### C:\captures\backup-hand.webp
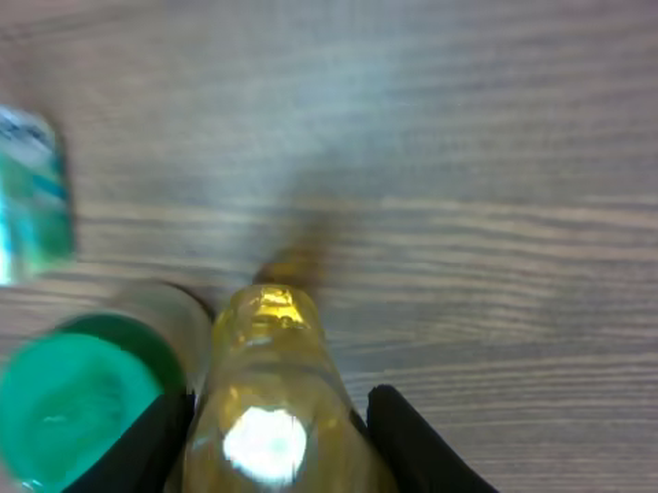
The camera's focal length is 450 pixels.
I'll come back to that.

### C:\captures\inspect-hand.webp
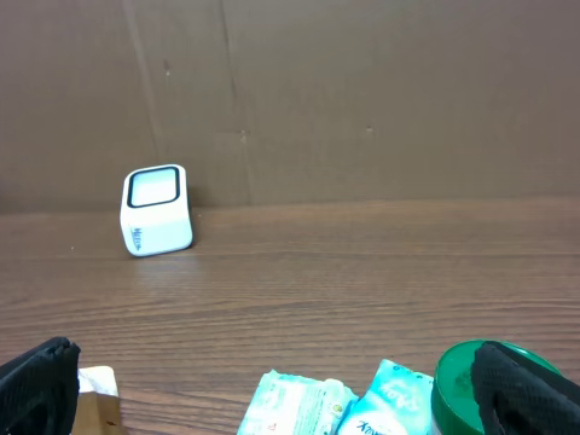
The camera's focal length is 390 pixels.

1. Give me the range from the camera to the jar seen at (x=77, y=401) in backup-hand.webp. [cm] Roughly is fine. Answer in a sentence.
The camera sees the jar seen at (x=77, y=401) in backup-hand.webp at a depth of 14 cm.
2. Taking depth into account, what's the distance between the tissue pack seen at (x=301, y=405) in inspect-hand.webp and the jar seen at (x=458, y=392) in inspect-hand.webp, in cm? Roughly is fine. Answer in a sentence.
Measured point to point, the tissue pack seen at (x=301, y=405) in inspect-hand.webp and the jar seen at (x=458, y=392) in inspect-hand.webp are 12 cm apart.
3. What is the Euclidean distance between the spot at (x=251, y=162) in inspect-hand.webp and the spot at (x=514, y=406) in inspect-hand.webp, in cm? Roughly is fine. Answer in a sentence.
In the real scene, the spot at (x=251, y=162) in inspect-hand.webp and the spot at (x=514, y=406) in inspect-hand.webp are separated by 57 cm, point to point.
